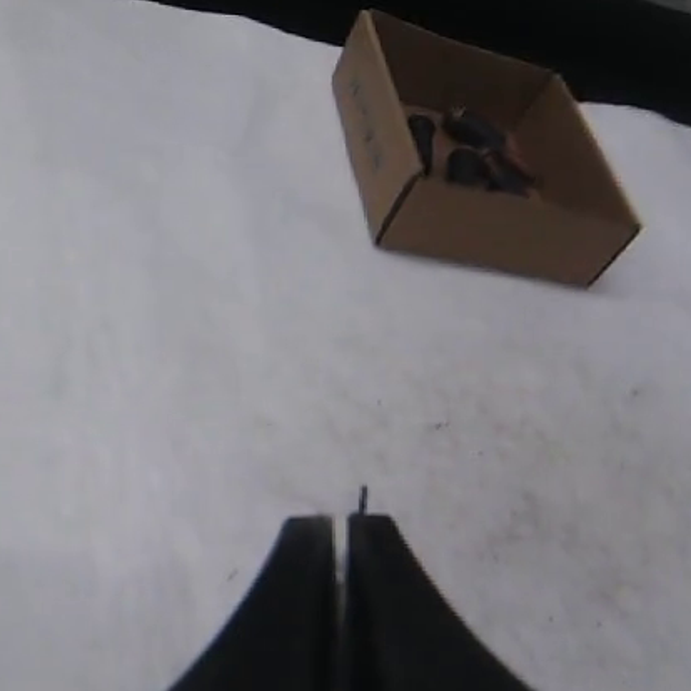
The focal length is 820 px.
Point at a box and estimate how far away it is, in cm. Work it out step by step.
Pixel: (499, 242)
Edge pixels: (339, 116), (637, 218)
Size in pixels = √((637 − 339)² + (218 − 116)²) = 315 px
Actual size ≈ 18.4 cm
Distance from the camera = focal length × actual size / size in pixels = 820 × 18.4 / 315 = 47.9 cm
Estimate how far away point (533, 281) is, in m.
0.473
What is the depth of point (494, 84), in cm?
55.2
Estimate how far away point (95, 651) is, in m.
0.250
